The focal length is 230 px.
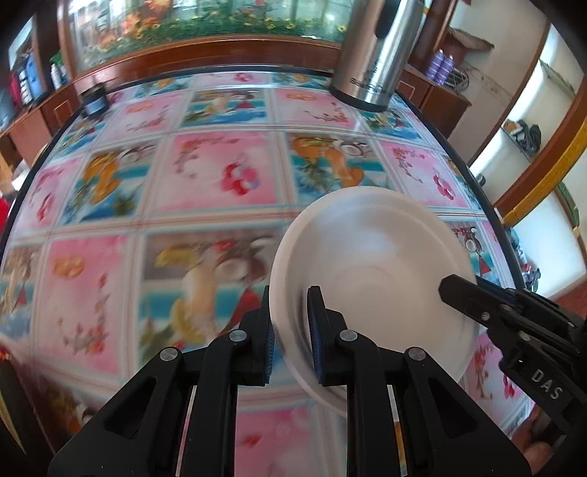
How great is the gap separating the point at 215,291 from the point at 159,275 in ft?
0.163

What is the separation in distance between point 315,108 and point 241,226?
0.252m

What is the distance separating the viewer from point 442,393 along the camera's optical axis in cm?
4.8

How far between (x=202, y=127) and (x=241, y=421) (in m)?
0.321

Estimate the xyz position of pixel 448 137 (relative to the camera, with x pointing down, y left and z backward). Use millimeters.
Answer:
(-725, -1116, -1193)

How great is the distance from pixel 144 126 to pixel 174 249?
0.742ft

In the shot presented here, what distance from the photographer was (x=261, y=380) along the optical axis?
66 mm

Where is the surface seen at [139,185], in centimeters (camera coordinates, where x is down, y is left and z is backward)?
(-5.8, 16.2, -19.9)

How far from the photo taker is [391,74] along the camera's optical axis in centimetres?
28.7

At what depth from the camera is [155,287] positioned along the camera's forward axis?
0.506 ft

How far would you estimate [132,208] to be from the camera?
18.4 centimetres

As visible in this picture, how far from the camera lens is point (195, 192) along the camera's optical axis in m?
0.204

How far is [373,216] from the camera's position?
0.448 ft

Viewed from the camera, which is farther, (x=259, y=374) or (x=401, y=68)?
(x=401, y=68)

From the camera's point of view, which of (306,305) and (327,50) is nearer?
(306,305)

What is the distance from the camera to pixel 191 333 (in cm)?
14.3

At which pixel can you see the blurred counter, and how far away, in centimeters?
[219, 176], 21.8 centimeters

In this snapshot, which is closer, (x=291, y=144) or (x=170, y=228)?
(x=170, y=228)
